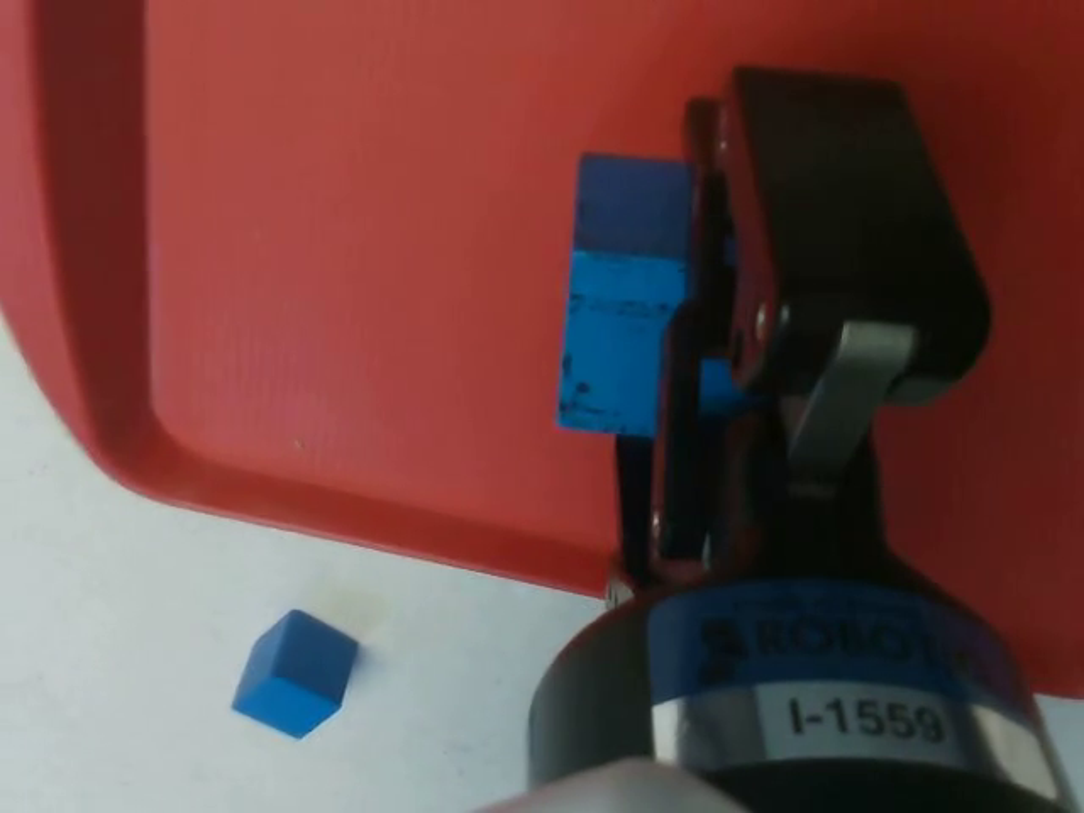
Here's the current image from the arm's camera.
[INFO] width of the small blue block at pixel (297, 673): 37 millimeters
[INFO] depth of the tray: 278 millimeters
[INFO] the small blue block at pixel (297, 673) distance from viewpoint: 358 millimeters
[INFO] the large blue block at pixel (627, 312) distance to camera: 201 millimeters
